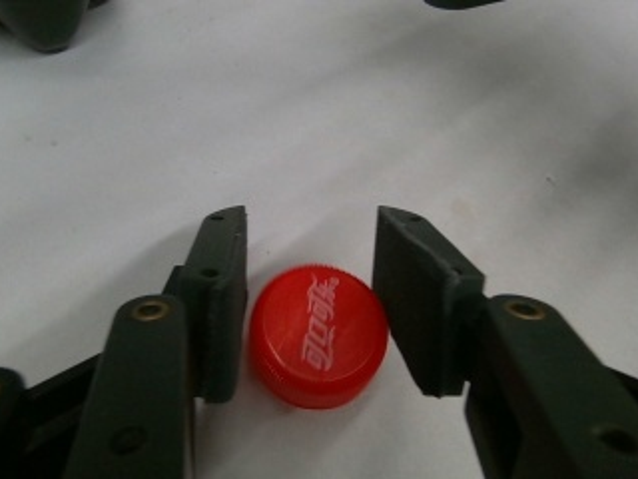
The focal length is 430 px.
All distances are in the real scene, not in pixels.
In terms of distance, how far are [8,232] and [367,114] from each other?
114 mm

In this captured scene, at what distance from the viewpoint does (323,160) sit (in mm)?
137

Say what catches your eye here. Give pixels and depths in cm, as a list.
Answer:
- red cap (318, 336): 8.8 cm

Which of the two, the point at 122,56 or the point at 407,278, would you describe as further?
the point at 122,56

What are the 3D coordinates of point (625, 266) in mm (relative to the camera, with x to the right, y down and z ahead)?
(114, 10, 172)

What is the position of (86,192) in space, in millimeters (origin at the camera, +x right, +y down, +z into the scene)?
(-59, -12, 105)

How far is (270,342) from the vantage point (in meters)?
0.084

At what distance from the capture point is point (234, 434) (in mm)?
97

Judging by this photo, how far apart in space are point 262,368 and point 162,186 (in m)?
0.058

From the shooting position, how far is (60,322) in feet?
0.300

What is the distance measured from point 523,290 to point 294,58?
4.30 inches

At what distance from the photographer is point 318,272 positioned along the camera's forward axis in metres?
0.095

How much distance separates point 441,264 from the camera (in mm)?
81

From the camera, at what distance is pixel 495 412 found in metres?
0.072

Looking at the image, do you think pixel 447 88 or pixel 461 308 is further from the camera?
pixel 447 88

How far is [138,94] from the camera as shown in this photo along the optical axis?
12.1 centimetres

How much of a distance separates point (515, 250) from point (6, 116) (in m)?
0.159

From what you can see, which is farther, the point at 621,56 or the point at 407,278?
the point at 621,56
